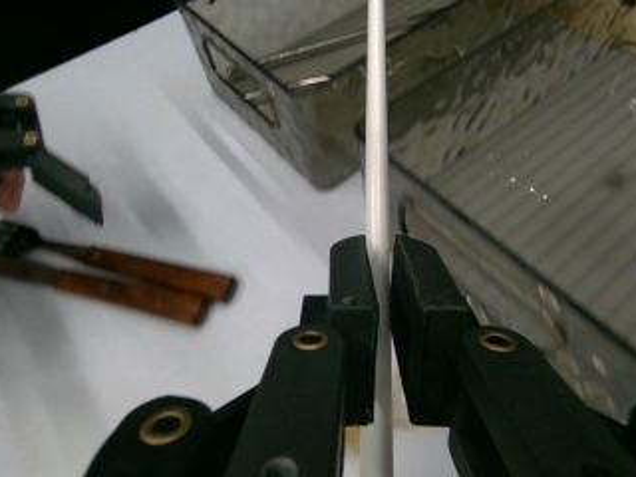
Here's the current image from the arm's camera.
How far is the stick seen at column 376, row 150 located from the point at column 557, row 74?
239 millimetres
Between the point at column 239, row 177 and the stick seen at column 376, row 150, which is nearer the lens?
the stick seen at column 376, row 150
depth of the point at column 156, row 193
293 millimetres
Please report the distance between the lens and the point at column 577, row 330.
135 millimetres
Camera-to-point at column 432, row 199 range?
163 millimetres
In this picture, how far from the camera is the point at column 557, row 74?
283 millimetres
